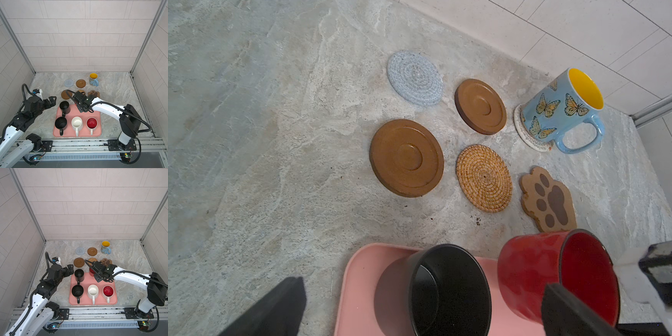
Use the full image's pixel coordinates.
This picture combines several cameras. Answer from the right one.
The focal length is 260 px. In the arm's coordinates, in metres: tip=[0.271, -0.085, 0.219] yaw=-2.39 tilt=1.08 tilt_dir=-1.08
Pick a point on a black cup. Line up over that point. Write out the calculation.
Black cup: at (447, 299)
Where the gripper would land: (327, 307)
Gap right in the picture ≈ 0.122 m
Gap up in the picture ≈ 0.006 m
Picture right, in the arm's axes = (cos(yaw), sin(yaw)) = (cos(-2.39), sin(-2.39)) = (-0.731, -0.683)
Picture up, in the arm's axes = (-sin(yaw), cos(yaw)) = (0.683, -0.731)
Move = gap right * picture right + gap up * picture up = 0.122 * (-0.731, -0.683) + 0.006 * (0.683, -0.731) = (-0.085, -0.088) m
Goal = tip + move = (0.271, -0.085) + (-0.085, -0.088) = (0.186, -0.173) m
Length of the move = sqrt((-0.085)^2 + (-0.088)^2) = 0.122 m
Lined up before the move (within 0.02 m)? 0.122 >= 0.02, so no
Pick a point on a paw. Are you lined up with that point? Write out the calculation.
Paw: at (548, 199)
Where the gripper would land: (327, 307)
Gap right in the picture ≈ 0.345 m
Gap up in the picture ≈ 0.151 m
Picture right, in the arm's axes = (cos(yaw), sin(yaw)) = (cos(-2.39), sin(-2.39)) = (-0.731, -0.683)
Picture up, in the arm's axes = (-sin(yaw), cos(yaw)) = (0.683, -0.731)
Move = gap right * picture right + gap up * picture up = 0.345 * (-0.731, -0.683) + 0.151 * (0.683, -0.731) = (-0.149, -0.346) m
Goal = tip + move = (0.271, -0.085) + (-0.149, -0.346) = (0.122, -0.431) m
Length of the move = sqrt((-0.149)^2 + (-0.346)^2) = 0.377 m
Lined up (within 0.02 m)? 0.377 >= 0.02, so no
